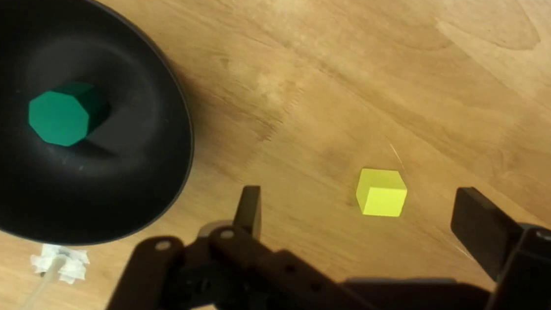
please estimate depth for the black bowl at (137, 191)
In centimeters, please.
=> 29
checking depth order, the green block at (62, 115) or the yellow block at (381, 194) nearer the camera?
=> green block
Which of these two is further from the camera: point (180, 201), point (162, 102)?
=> point (180, 201)
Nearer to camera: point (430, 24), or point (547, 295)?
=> point (547, 295)
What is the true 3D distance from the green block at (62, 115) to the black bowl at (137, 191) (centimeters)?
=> 8
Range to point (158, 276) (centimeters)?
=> 9
